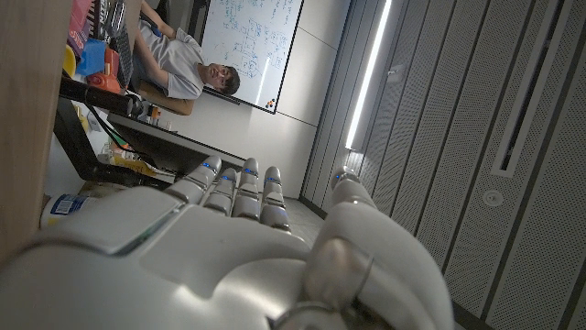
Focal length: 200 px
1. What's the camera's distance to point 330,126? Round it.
230 cm.
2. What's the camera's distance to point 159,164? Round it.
76 cm.
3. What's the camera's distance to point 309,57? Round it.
229 cm.
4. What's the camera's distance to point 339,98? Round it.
224 cm.
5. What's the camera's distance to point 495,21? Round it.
112 cm.
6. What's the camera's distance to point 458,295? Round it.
105 cm.
